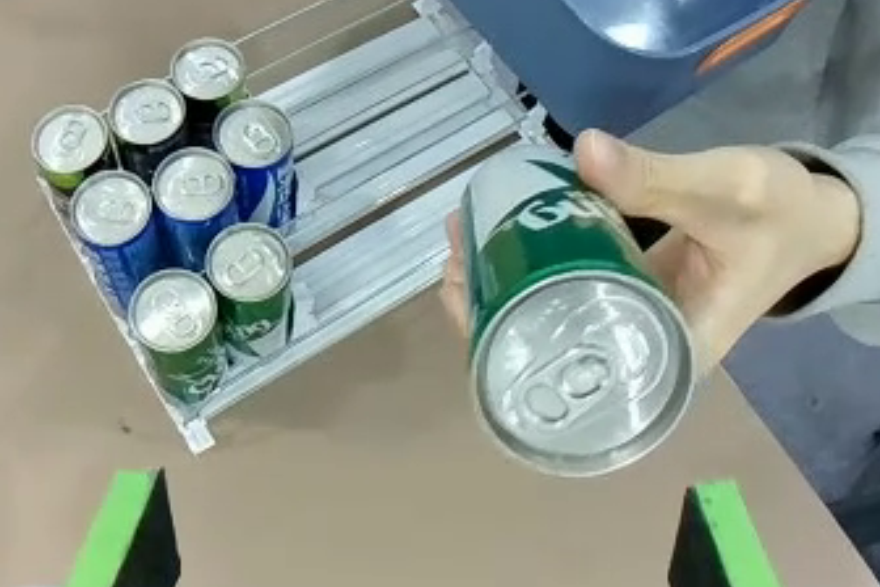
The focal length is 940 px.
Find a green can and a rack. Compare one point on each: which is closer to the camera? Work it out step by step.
Green can: pixel (176, 315), depth ≈ 54.0 cm
Rack: pixel (396, 100), depth ≈ 78.1 cm
Depths: 54.0 < 78.1
Closer: green can
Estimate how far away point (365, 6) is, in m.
0.827
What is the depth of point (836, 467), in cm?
165.4
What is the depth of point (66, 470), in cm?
62.7
